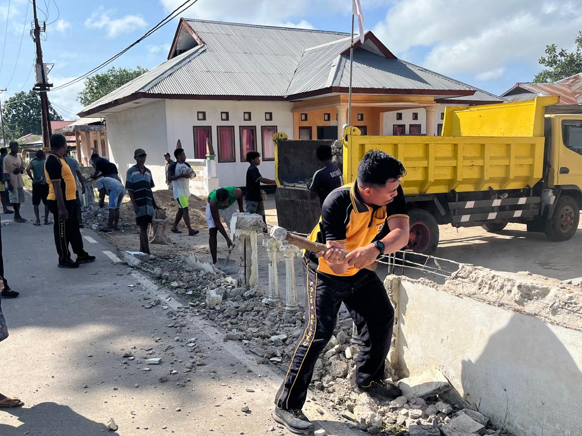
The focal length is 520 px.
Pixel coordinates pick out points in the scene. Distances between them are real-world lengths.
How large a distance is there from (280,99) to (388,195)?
50.2 feet

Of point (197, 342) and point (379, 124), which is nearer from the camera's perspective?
point (197, 342)

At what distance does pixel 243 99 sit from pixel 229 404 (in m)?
14.7

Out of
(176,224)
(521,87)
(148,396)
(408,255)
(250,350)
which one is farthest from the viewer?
(521,87)

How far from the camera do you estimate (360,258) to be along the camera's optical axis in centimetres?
298

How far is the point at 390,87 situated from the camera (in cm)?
1673

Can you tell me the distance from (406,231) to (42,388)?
2.87 meters

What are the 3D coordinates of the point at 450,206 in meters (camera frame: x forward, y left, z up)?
(8.22, -2.53, 0.17)

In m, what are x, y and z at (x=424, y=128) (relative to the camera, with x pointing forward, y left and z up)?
(20.89, -5.33, 3.56)

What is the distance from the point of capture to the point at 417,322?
3659mm

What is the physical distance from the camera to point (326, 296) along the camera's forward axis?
10.6 ft

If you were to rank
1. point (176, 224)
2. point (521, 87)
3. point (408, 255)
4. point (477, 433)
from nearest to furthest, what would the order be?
point (477, 433) < point (408, 255) < point (176, 224) < point (521, 87)

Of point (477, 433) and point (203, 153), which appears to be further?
point (203, 153)

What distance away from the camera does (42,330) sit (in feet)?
16.4

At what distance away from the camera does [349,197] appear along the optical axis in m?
3.19

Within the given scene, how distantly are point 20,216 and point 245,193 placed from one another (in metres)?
7.14

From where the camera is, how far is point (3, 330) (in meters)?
3.51

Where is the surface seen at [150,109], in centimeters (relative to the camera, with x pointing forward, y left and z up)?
(1858, 500, 386)

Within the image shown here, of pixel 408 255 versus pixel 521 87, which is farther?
pixel 521 87

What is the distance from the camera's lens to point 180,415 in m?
3.37

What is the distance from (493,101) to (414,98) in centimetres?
528

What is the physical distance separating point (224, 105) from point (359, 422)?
15610mm

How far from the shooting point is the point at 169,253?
883 cm
